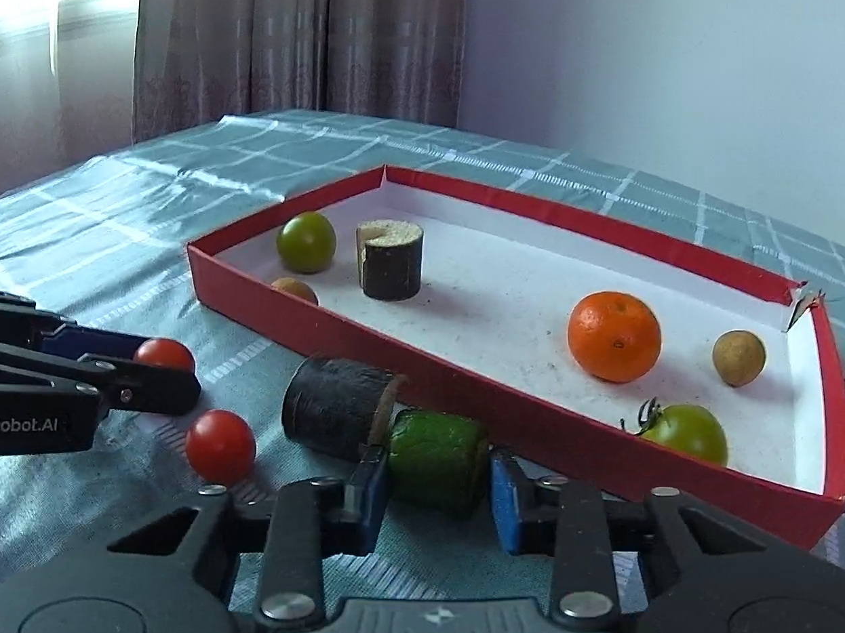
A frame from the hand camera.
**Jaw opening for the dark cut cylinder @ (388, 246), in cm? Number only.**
3.3

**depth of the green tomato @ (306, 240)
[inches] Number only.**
11.0

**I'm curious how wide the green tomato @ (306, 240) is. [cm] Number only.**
3.5

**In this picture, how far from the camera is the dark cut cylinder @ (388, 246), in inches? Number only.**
10.0

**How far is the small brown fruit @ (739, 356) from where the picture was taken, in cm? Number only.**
21.9

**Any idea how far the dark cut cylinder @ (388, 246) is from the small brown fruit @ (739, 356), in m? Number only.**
0.186

